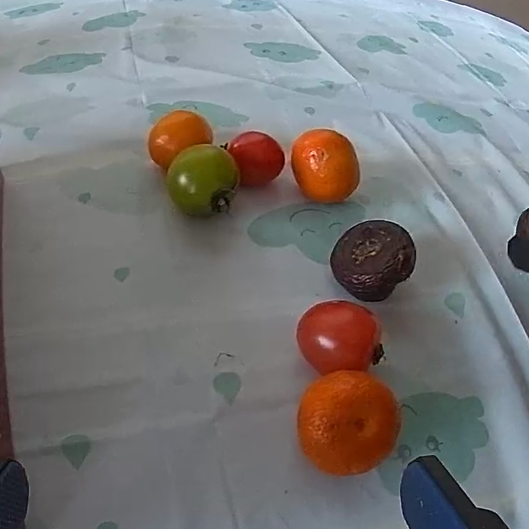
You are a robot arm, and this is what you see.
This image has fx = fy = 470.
- If you flipped this picture across its vertical axis, on which side of the green tomato at (203, 175) would the red tomato at (338, 334) be: right or left?
Options: right | left
- left
- If the screen darkens row by row starting at the bottom, which of the orange tomato at (325, 172) or the dark passion fruit at (372, 258) goes dark first?
Options: the dark passion fruit | the orange tomato
- the dark passion fruit
- Scanning the photo from top to bottom, do you reach the orange tomato at (325, 172) after the red tomato at (338, 334)?
Options: no | yes
- no
- If the orange tomato at (325, 172) is tapped gently on its left side as the camera sees it, so it shifts a bit, are the green tomato at (203, 175) and the orange tomato at (325, 172) closer together or further apart afterwards?
Options: further apart | closer together
- further apart
